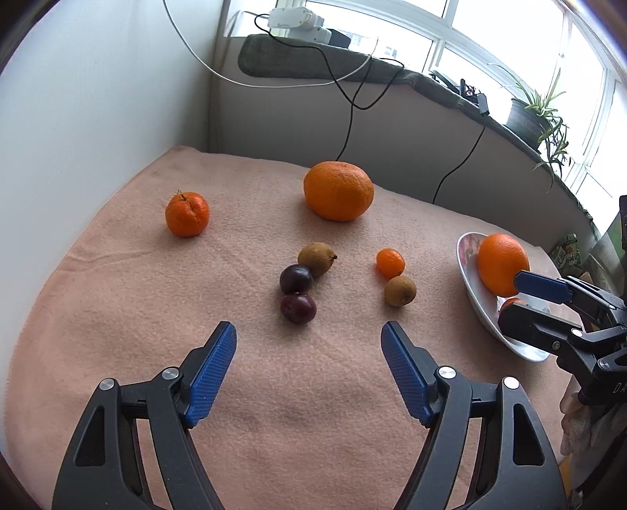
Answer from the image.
Pixel 296,262 vs pixel 167,427, which is nearer the lens?

pixel 167,427

Depth estimate for pixel 377,157, please. In mm, please.

423

Could you estimate how far pixel 225,235 is from the camera (mm)?

204

Please estimate how far pixel 225,235 lies from pixel 377,157. In mm, please.

350

